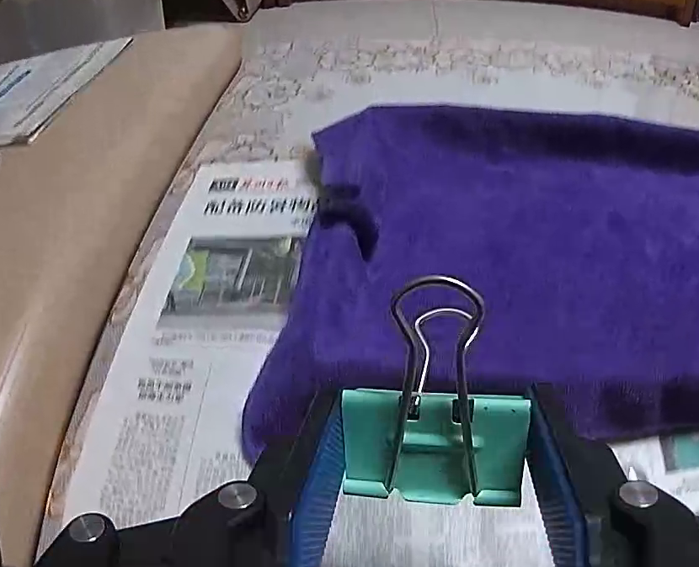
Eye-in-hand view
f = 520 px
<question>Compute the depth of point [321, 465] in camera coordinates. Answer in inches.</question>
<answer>Maybe 3.6 inches.</answer>
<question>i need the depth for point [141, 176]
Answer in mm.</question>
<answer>I'd estimate 326 millimeters.</answer>
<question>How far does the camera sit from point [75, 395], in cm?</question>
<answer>It's roughly 24.3 centimeters from the lens.</answer>
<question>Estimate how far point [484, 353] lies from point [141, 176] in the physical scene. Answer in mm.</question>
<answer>Close to 247 millimeters.</answer>
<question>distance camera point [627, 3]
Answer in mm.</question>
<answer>It's 1710 millimeters away.</answer>
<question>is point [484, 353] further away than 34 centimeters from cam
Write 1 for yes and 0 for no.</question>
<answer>0</answer>
